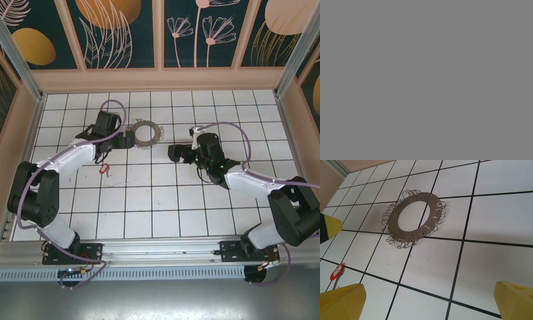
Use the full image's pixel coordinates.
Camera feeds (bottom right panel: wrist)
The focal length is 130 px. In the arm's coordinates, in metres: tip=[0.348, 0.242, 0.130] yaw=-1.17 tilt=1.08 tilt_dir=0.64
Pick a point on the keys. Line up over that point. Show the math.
Keys: pixel (336, 273)
Where the gripper would land: (462, 306)
Offset right in the picture ≈ -0.298 m
Offset up in the picture ≈ 0.089 m
Picture right, in the arm's axes = (cos(yaw), sin(yaw)) = (cos(-1.17), sin(-1.17)) = (0.390, -0.921)
Picture up, in the arm's axes = (-sin(yaw), cos(yaw)) = (0.921, 0.390)
Move = offset right * picture right + offset up * picture up = -0.298 * (0.390, -0.921) + 0.089 * (0.921, 0.390) = (-0.034, 0.309) m
Goal = tip + move = (0.348, 0.242) + (-0.034, 0.309) = (0.314, 0.551) m
Length of the move = sqrt((-0.034)^2 + 0.309^2) = 0.311 m
Lined up to begin with (within 0.02 m)? 0.311 >= 0.02, so no
